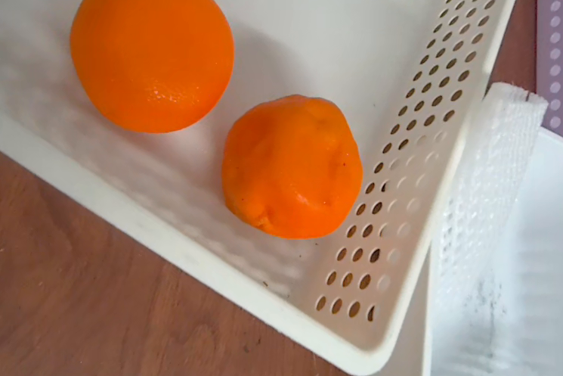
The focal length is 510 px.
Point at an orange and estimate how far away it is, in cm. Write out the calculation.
Pixel: (153, 51)
Edge pixels: (82, 86), (221, 11)
Span in the image = sqrt((221 - 82)^2 + (86 - 11)^2) = 158 px
Physical span ≈ 7.4 cm
Depth = focal length * physical span / span in the image = 510 * 7.4 / 158 = 23.9 cm
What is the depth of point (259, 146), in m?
0.253
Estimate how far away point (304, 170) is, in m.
0.250
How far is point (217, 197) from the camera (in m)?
0.295
